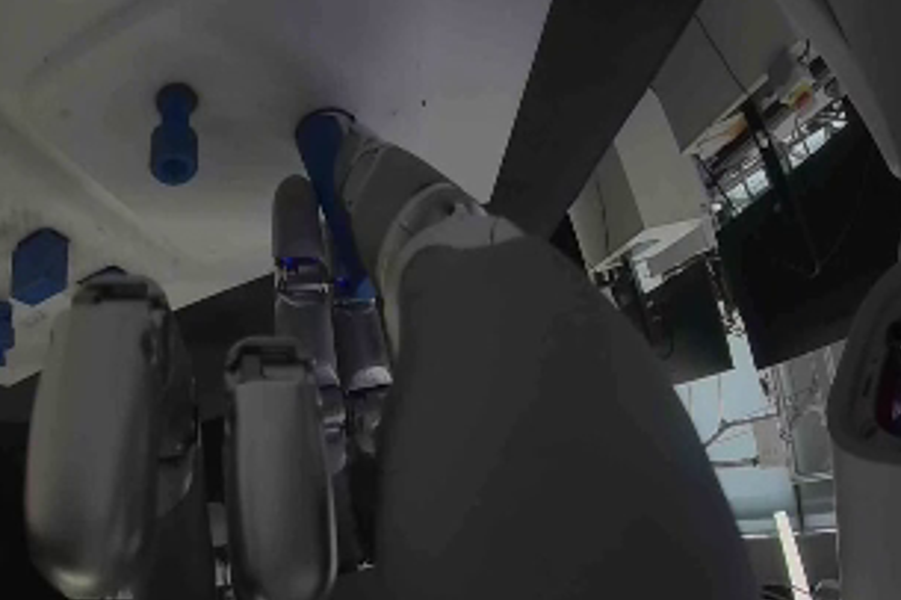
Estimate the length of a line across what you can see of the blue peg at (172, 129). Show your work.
Physical size ≈ 2.3 cm
Edges: (172, 84), (172, 184)
Apparent size = 184 - 84 = 100 px
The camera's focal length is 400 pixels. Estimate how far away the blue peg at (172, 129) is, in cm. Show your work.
Distance = focal length × physical size / apparent size = 400 × 2.3 / 100 = 9.2 cm
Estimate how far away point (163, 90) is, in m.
0.088
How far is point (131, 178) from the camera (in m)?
0.110
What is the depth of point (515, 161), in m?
0.214
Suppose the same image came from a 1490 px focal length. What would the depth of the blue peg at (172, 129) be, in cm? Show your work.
Distance = focal length × physical size / apparent size = 1490 × 2.3 / 100 = 34.3 cm
